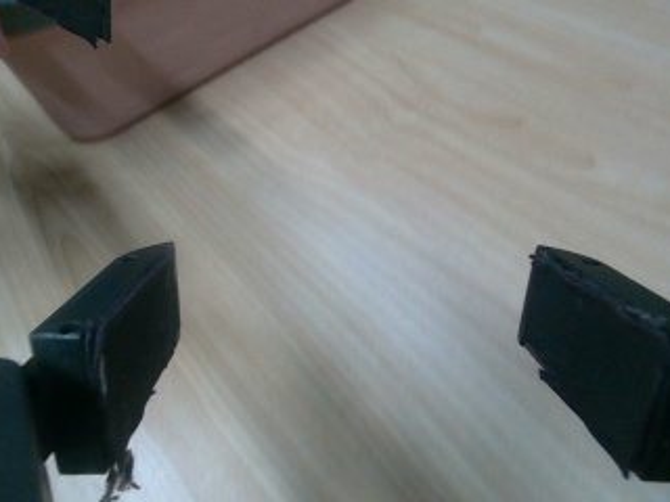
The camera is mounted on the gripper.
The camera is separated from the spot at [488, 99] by 26.6 cm.
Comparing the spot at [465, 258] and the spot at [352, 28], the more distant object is the spot at [352, 28].
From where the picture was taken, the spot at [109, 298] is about 7.1 cm away.
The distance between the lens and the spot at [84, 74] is 23.7 cm.
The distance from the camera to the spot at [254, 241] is 22.1 cm.
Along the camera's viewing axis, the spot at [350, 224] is 22.2 cm out.
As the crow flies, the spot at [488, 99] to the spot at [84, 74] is 22.5 cm.
